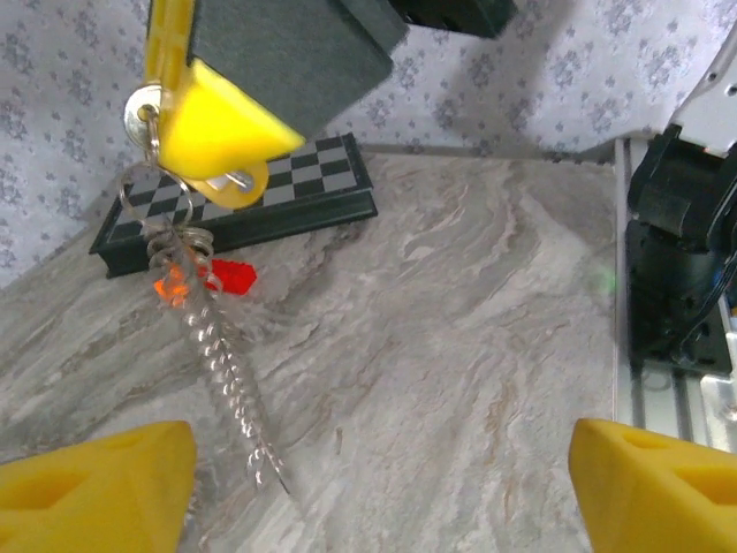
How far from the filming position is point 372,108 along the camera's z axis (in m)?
0.765

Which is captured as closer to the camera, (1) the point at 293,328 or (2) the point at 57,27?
(1) the point at 293,328

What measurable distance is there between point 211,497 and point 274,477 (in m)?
0.048

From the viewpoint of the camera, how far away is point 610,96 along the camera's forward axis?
24.28 inches

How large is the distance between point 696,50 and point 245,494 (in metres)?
0.694

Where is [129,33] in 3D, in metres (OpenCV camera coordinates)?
(-0.400, -0.398, 0.731)

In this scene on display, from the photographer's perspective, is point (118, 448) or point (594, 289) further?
point (594, 289)

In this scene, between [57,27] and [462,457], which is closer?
[462,457]

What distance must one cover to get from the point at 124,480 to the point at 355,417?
0.311 metres

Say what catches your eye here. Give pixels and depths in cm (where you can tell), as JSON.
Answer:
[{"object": "key", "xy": [227, 186], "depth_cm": 14.2}, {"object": "chain", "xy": [225, 369]}, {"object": "orange block", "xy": [171, 285]}, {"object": "red block", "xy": [233, 275], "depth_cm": 50.5}]

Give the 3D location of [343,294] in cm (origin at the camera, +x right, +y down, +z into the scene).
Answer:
(-3.2, 1.8, 48.3)

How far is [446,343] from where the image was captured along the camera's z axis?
0.412 m

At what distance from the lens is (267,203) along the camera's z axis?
0.569 meters

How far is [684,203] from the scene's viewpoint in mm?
322

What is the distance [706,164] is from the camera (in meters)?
0.311

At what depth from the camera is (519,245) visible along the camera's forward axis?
50.0 cm

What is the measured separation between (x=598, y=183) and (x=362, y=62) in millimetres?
533

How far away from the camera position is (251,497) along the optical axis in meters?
0.332
